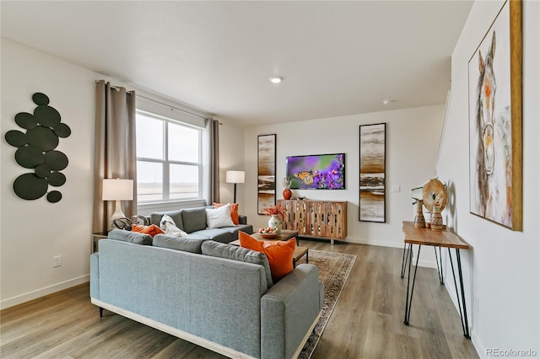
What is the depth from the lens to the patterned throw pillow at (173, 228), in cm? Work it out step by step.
Edges: (164, 214), (187, 237)
True size parallel to the image plane ≈ 37.2 cm
Size in pixels = √((187 − 164)² + (237 − 214)²) = 33 px
Focal length ≈ 250 px
Depth = focal length × true size / size in pixels = 250 × 37.2 / 33 = 281.8 cm
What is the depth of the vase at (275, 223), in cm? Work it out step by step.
Edges: (276, 214), (276, 234)
True size parallel to the image plane ≈ 26.9 cm
Size in pixels = 234 − 214 = 20 px
Depth = focal length × true size / size in pixels = 250 × 26.9 / 20 = 336.2 cm
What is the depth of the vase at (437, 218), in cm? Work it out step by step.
Edges: (436, 202), (436, 230)
True size parallel to the image plane ≈ 29.6 cm
Size in pixels = 230 − 202 = 28 px
Depth = focal length × true size / size in pixels = 250 × 29.6 / 28 = 264.3 cm
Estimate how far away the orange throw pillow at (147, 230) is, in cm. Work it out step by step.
Edges: (131, 230), (163, 231)
True size parallel to the image plane ≈ 29.6 cm
Size in pixels = √((163 − 131)² + (231 − 230)²) = 32 px
Depth = focal length × true size / size in pixels = 250 × 29.6 / 32 = 231.2 cm
